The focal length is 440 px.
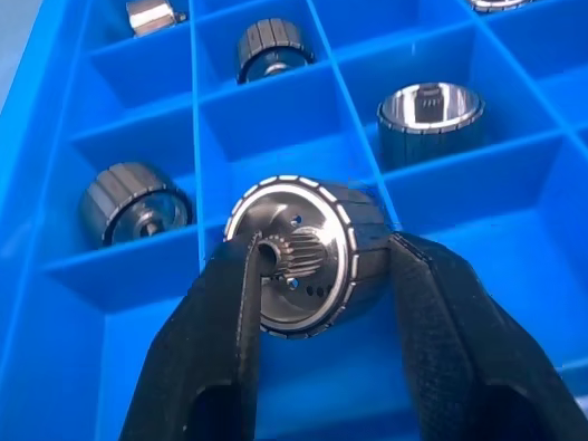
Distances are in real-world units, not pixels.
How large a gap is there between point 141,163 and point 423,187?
3.57 inches

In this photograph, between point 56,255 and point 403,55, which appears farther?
point 403,55

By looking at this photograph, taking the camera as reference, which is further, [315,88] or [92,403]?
[315,88]

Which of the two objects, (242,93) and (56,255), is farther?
(242,93)

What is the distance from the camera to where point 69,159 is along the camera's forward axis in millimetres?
146

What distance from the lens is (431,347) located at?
71 millimetres

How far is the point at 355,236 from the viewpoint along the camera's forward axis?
0.090 meters

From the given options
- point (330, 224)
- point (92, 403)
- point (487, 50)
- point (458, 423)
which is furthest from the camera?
point (487, 50)

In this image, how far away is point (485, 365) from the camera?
2.29 inches

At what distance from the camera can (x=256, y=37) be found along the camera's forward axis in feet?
0.552

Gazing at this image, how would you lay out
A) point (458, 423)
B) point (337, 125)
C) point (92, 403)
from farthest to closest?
1. point (337, 125)
2. point (92, 403)
3. point (458, 423)

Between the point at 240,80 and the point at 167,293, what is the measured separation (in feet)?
0.288

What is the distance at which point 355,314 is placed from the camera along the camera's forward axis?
0.320ft

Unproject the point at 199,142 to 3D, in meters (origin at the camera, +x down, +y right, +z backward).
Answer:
(-0.025, -0.030, -0.138)

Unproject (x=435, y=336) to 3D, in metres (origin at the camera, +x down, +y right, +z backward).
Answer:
(0.018, 0.022, -0.069)

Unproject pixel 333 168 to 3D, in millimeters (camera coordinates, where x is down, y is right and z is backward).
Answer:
(-19, 14, -161)

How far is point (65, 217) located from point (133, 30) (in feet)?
0.388

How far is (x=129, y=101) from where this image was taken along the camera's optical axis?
0.196m

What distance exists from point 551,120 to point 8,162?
0.151 metres

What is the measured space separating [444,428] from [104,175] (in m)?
0.122

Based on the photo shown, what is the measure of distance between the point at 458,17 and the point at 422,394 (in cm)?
13.4

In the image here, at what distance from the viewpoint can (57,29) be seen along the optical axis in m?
0.168

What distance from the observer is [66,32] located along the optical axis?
17.1cm
